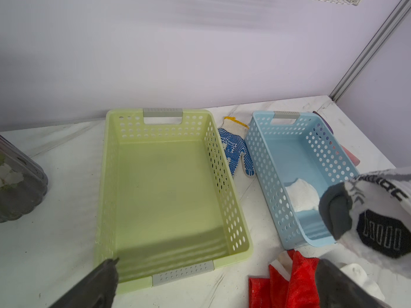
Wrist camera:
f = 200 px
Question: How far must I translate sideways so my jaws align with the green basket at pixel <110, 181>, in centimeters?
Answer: 18.0 cm left.

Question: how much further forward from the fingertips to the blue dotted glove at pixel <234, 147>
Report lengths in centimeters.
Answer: 40.0 cm.

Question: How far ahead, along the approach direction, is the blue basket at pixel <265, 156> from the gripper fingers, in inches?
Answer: 12.6 in.

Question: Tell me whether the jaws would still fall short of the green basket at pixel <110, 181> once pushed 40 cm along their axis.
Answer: No.

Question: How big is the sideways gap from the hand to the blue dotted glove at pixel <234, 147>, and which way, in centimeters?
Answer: 4.1 cm right.

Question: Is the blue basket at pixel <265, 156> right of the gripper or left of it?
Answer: Right.

